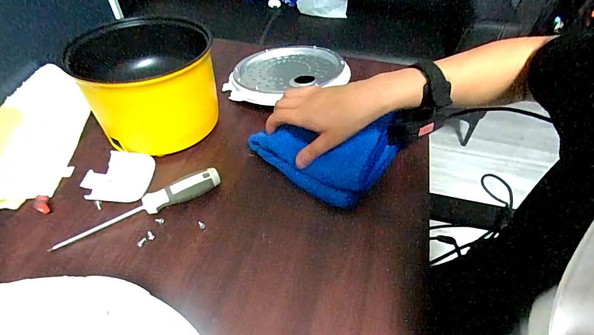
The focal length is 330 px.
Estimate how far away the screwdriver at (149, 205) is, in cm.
37.2
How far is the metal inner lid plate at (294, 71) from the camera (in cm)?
56.1
